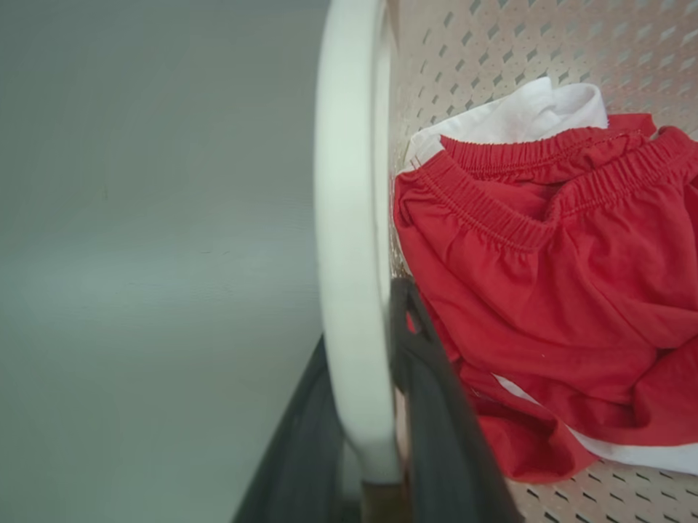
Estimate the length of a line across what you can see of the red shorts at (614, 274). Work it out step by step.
Real size ≈ 16.7 cm
Endpoints: (614, 115), (614, 461)
Size in the image = 461 − 115 = 346 px
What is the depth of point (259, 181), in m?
0.359
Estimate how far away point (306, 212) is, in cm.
36.5
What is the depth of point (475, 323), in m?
0.155
